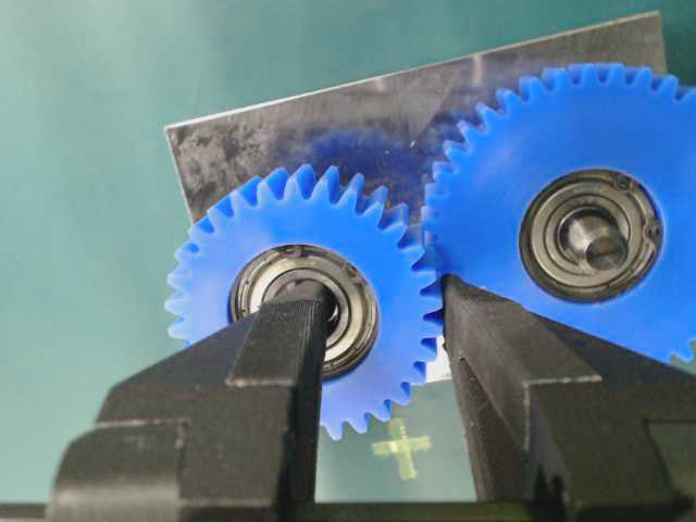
Query: Let me know the depth of the spot at (376, 305).
Result: Approximately 173 mm.
Query: Identify the one closer to the camera: the spot at (409, 373) or the spot at (78, 92).
Result: Looks like the spot at (409, 373).
Query: How much more depth does the spot at (624, 24) have than the spot at (594, 253)?
Result: Close to 39 mm.
Query: The spot at (624, 24) to the spot at (443, 115), how far?
Result: About 56 mm.
Query: Tell me the depth offset from the spot at (534, 271) to the spot at (443, 115).
Result: 31 mm, approximately.
Query: Q: distance between the spot at (534, 271) and the spot at (594, 253)?
Result: They're about 19 mm apart.
